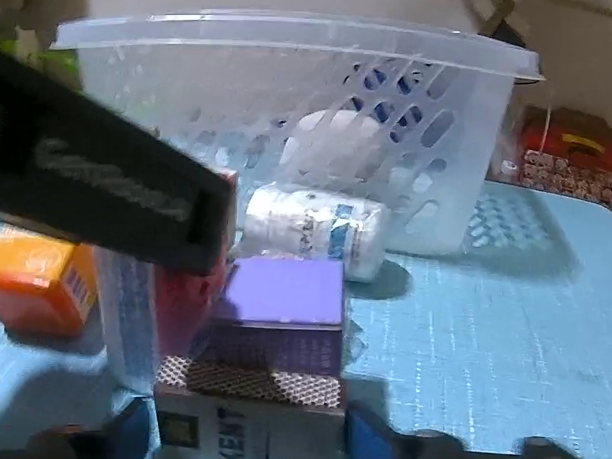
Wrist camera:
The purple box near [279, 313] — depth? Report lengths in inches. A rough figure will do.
6 inches

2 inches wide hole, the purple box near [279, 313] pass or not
yes

